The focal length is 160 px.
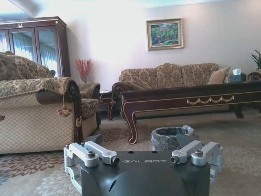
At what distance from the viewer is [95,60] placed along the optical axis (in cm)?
363.9

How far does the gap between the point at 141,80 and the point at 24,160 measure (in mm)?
2094

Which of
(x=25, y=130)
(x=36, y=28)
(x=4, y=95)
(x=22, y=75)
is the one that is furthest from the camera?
(x=36, y=28)

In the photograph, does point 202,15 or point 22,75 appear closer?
point 22,75

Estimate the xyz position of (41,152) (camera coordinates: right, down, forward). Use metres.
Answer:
(-0.840, 0.489, 1.502)

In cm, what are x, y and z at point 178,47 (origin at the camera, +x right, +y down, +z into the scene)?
(106.0, -119.3, 358.3)

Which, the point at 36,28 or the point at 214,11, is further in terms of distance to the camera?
the point at 214,11

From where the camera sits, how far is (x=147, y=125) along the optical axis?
227.9 centimetres

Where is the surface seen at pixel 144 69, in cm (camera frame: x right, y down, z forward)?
(27.6, -65.8, 338.7)

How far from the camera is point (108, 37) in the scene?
3.60m

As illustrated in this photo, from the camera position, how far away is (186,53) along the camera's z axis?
11.818ft

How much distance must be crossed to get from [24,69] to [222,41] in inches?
150.48

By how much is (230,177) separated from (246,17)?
157.90 inches

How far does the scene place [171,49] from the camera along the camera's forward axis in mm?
3603

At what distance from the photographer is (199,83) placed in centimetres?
322.2

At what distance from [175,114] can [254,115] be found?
1133mm

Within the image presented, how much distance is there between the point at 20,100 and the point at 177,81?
2.77 meters

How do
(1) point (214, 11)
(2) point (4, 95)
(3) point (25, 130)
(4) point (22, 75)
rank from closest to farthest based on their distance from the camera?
1. (2) point (4, 95)
2. (3) point (25, 130)
3. (4) point (22, 75)
4. (1) point (214, 11)

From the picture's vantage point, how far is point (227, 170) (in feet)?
3.14

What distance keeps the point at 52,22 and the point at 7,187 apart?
10.224 feet

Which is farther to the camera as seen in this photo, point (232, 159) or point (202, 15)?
point (202, 15)

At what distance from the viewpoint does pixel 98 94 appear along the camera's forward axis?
2295mm

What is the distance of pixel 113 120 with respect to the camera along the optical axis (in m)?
2.90
